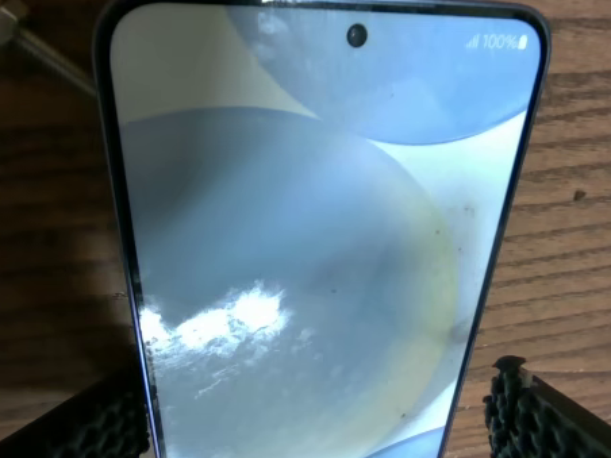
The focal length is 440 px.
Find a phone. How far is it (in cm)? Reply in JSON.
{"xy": [318, 114], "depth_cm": 7.0}
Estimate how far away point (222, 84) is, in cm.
6.4
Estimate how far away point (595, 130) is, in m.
0.100
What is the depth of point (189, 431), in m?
0.094
